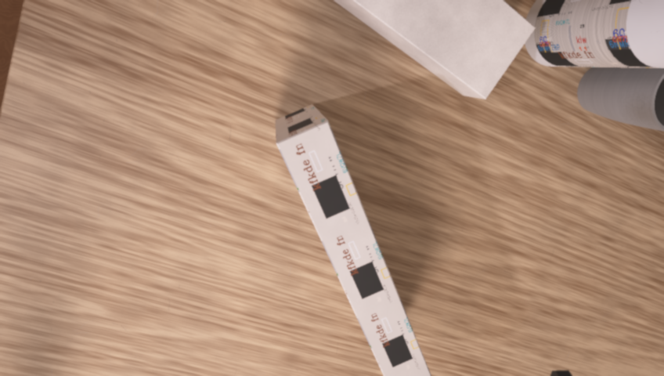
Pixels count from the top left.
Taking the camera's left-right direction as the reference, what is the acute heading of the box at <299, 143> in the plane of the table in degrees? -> ~68°
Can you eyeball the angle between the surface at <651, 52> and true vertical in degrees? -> ~0°
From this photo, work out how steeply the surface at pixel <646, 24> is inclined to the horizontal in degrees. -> ~90°
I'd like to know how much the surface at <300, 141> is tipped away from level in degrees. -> ~0°
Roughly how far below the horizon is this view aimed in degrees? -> ~71°
